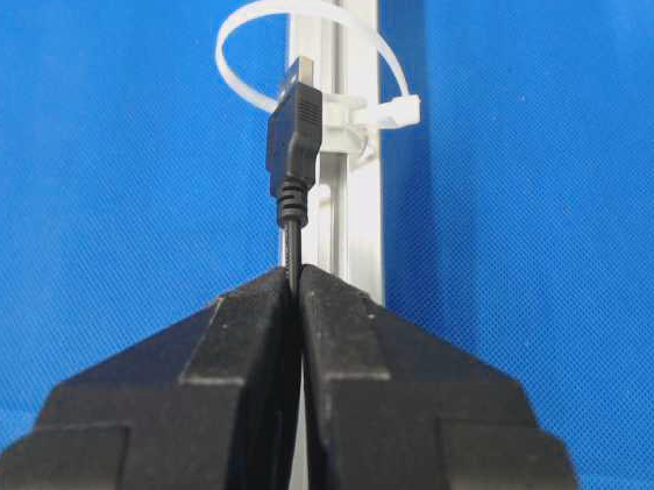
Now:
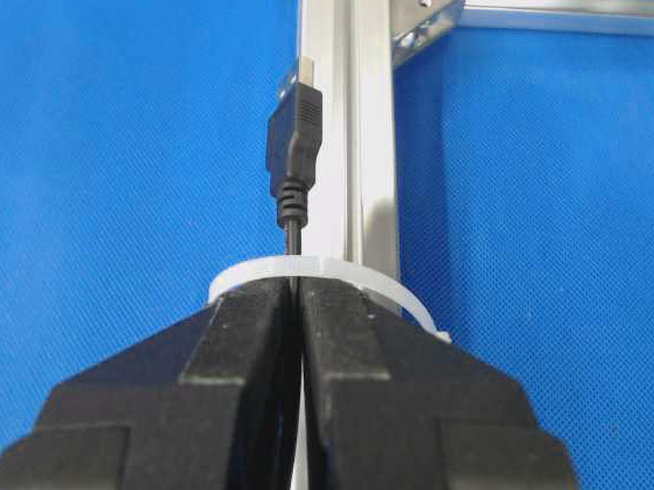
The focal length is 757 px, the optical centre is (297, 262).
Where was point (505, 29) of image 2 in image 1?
out of view
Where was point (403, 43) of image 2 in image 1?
out of view
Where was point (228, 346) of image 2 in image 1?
on the gripper
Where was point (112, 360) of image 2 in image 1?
on the gripper
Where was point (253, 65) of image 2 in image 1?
out of view
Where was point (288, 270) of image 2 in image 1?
moved
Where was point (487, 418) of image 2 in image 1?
on the gripper
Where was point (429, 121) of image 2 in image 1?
out of view
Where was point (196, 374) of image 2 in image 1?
on the gripper
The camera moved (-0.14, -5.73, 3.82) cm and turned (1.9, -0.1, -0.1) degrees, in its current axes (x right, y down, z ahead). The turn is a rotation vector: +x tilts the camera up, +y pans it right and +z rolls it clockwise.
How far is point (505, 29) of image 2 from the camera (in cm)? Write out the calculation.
In image 1: out of view, so can't triangulate
Estimated depth ≈ 28.3 cm
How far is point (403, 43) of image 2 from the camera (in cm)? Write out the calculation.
In image 1: out of view, so can't triangulate
Estimated depth ≈ 25.6 cm
